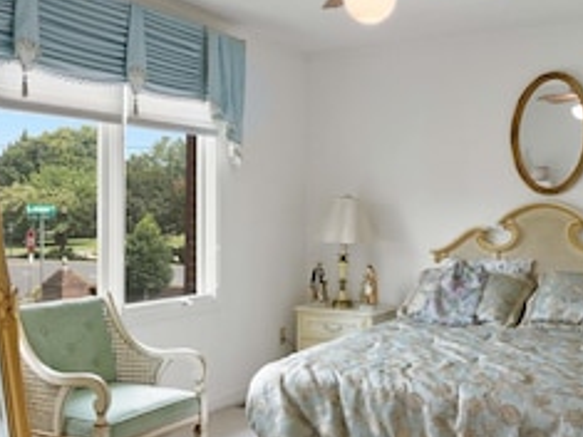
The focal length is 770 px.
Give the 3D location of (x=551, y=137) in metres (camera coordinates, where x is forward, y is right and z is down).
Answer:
(4.91, 1.68, -0.52)

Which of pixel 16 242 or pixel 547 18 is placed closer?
pixel 16 242

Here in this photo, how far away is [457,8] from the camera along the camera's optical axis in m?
4.52

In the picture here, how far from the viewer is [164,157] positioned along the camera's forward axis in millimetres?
4660

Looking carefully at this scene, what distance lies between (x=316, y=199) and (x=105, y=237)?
6.62ft

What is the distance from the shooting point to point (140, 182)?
445 cm

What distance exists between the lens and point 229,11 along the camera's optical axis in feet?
15.2

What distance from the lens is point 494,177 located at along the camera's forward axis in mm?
5119

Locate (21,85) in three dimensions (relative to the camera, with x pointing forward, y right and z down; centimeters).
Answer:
(367, -126, -62)

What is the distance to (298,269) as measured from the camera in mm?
5752

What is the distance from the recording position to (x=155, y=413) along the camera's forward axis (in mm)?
3404

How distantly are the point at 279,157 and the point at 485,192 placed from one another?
1456 millimetres

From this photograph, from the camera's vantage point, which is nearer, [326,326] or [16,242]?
[16,242]

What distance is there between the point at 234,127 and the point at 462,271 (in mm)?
1691

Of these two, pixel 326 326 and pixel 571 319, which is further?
pixel 326 326

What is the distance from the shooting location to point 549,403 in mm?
2857

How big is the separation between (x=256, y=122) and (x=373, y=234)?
1.15 m

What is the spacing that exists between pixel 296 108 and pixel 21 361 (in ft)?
9.78

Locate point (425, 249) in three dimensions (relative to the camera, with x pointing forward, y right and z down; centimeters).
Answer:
(537, 94, 22)

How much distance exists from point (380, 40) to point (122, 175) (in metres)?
2.19

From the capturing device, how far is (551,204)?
16.0ft
